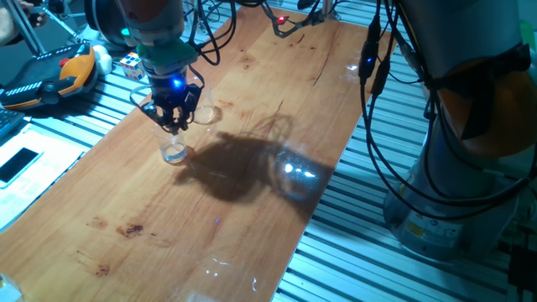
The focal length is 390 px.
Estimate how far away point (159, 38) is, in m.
0.667
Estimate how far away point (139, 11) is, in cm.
61.9
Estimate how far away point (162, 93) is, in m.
0.769
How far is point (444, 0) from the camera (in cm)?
44.2
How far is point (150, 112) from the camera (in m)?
0.795
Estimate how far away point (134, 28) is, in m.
0.654
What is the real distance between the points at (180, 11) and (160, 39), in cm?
5.9
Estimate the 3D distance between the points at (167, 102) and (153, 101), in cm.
2.7
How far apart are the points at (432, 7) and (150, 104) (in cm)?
56.1
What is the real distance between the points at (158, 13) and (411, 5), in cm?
39.1
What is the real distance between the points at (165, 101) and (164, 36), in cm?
16.9
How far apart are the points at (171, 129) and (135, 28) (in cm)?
26.7
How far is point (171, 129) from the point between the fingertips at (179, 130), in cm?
2.7
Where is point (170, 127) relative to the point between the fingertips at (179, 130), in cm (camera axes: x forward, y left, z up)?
-3.1, 1.2, 0.6
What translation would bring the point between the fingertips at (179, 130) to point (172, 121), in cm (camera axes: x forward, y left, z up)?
-4.6, 0.4, 1.8
